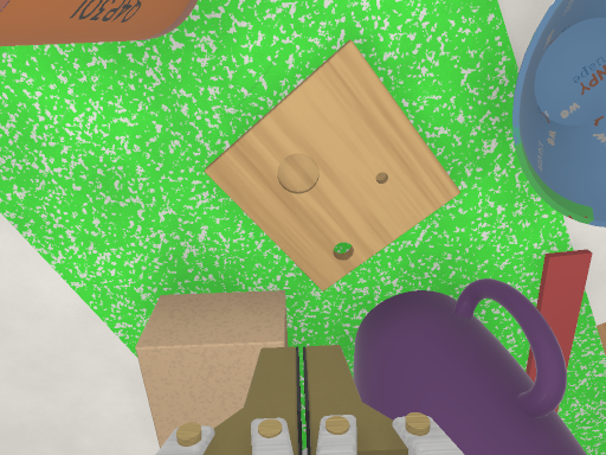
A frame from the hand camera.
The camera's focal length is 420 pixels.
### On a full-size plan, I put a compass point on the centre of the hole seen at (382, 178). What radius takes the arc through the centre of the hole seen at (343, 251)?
5 centimeters

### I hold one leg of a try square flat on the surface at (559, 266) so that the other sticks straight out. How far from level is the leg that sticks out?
90°

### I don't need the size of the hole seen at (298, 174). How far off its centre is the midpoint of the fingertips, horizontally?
2 centimeters

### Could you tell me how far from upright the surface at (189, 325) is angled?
0°

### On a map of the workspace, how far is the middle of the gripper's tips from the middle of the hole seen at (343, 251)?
3 centimeters

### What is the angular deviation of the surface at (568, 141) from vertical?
36°

